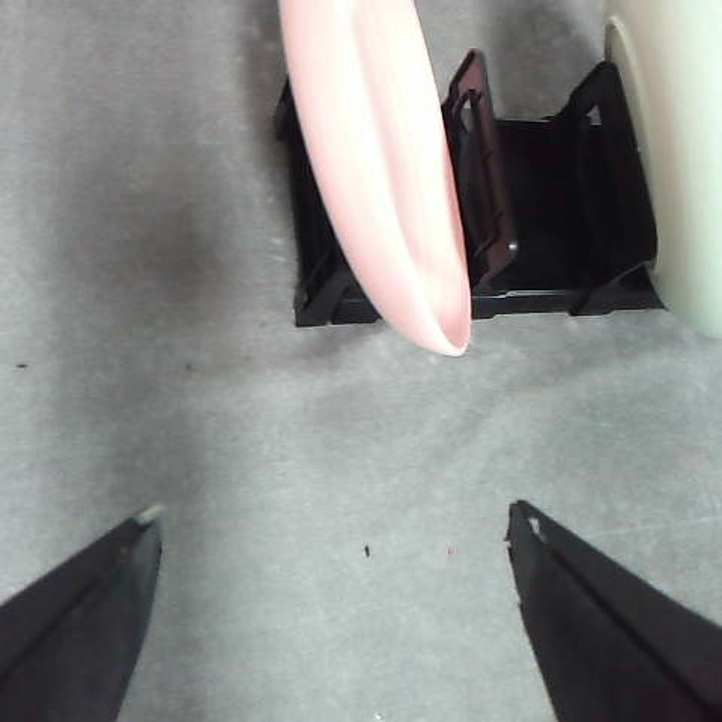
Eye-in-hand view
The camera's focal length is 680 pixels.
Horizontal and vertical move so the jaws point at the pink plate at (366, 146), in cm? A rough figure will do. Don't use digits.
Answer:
right one centimetre / up six centimetres
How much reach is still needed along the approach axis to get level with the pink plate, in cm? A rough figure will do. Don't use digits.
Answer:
eleven centimetres
